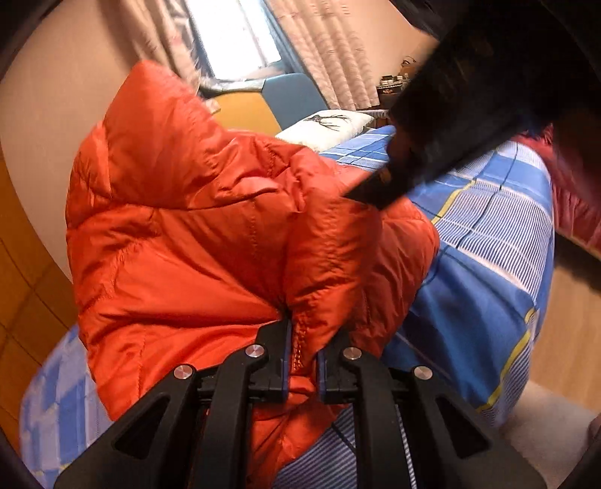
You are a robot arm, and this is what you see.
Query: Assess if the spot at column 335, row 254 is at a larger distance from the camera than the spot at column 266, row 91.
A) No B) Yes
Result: A)
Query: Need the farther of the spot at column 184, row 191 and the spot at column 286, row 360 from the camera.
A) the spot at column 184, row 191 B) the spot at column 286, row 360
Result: A)
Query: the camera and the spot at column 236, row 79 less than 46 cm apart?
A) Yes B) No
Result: B)
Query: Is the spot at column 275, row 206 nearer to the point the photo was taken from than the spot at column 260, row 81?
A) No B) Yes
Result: B)
